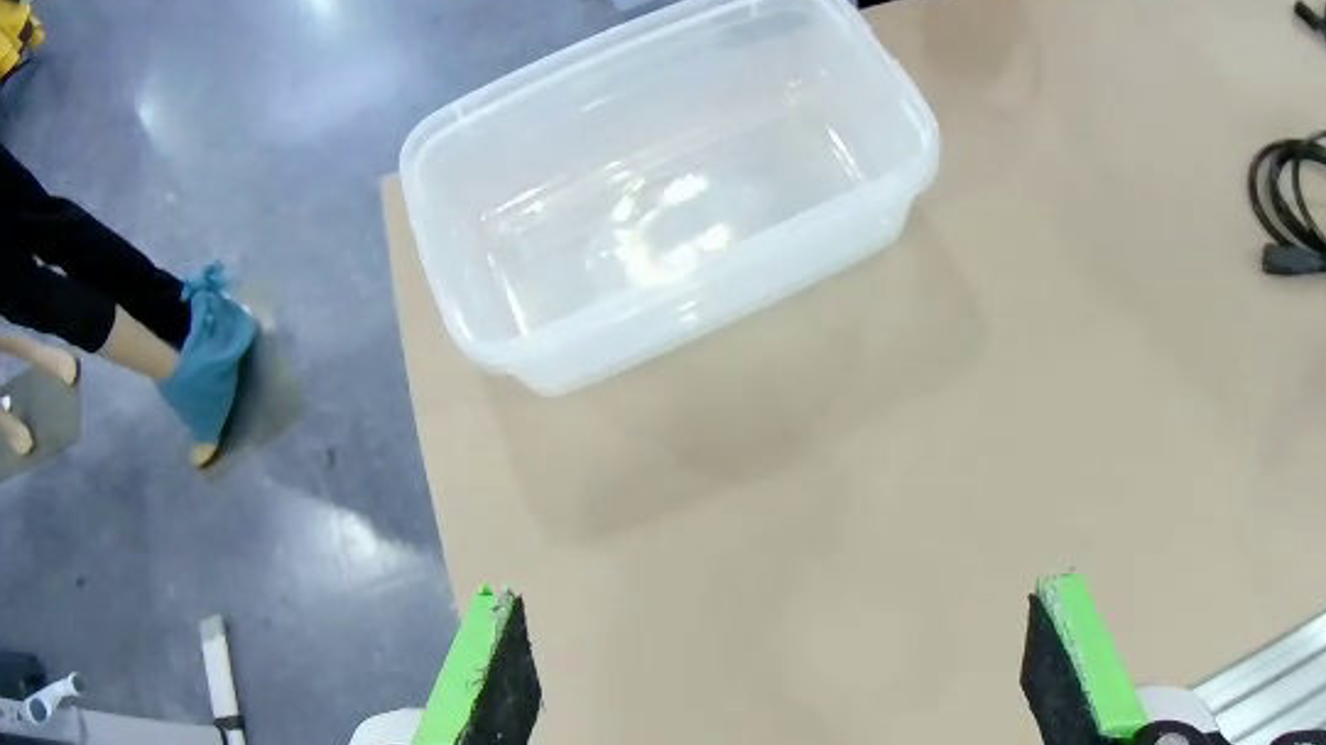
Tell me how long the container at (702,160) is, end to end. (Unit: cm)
33.2
